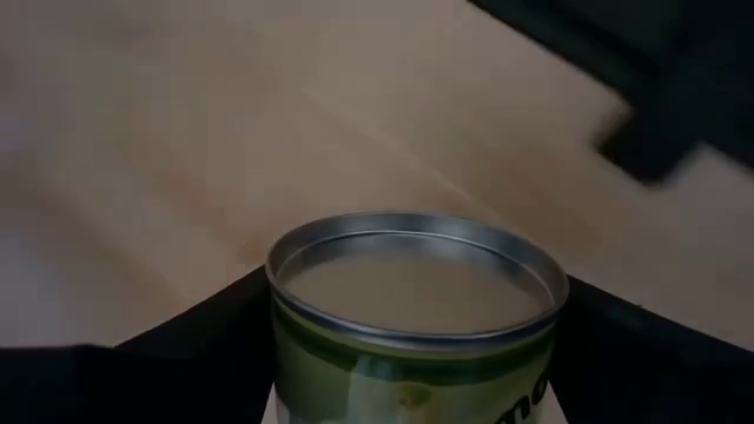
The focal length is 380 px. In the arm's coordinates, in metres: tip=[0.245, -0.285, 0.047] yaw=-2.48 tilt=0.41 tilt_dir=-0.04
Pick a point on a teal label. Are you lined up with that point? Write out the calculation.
Teal label: pixel (354, 386)
Spot straight below the gripper: (414, 281)
Error right in the image ≈ 0.000 m
Error up in the image ≈ -0.009 m
Image right, in the arm's axes = (cos(yaw), sin(yaw)) = (cos(-2.48), sin(-2.48)) = (-0.789, -0.614)
Image up, in the arm's axes = (-sin(yaw), cos(yaw)) = (0.614, -0.789)
Move = error right · image right + error up · image up = 0.000 · (-0.789, -0.614) + (-0.009) · (0.614, -0.789) = (-0.006, 0.007) m
New position = tip + move = (0.245, -0.285) + (-0.006, 0.007) = (0.239, -0.278) m
Length of the move = √((-0.006)² + 0.007²) = 0.009 m
Lined up (within 0.02 m)? 0.009 < 0.02, so yes
